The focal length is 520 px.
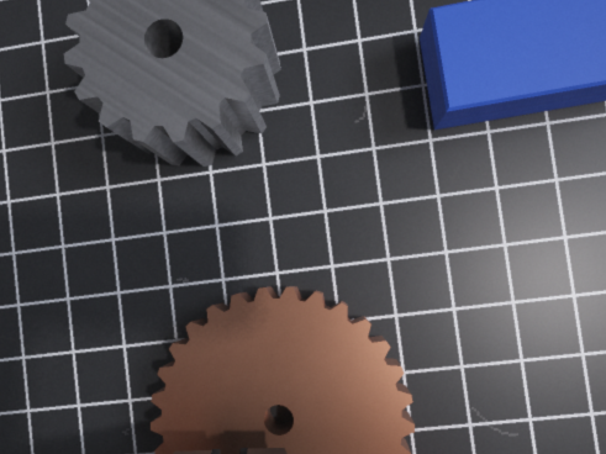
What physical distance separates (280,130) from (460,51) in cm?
4.0

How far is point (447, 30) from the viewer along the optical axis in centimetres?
10.3

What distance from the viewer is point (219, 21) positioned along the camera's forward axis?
0.10 meters

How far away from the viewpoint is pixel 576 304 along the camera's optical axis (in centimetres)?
10.9

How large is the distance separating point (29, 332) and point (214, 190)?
0.05 metres

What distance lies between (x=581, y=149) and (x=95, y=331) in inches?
4.46

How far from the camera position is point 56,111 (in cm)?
12.2

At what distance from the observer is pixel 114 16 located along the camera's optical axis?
99 mm

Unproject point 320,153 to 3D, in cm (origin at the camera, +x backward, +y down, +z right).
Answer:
(-11.6, -1.6, 0.4)

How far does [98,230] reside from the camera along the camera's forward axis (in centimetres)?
11.8

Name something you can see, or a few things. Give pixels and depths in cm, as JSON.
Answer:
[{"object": "gear", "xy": [300, 376], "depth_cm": 10.3}, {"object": "block", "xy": [553, 46], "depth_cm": 10.1}]

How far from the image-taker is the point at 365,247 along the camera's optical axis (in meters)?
0.11

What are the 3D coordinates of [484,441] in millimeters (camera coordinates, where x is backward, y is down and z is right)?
(-108, 45, 38)

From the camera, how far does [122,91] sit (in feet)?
0.32
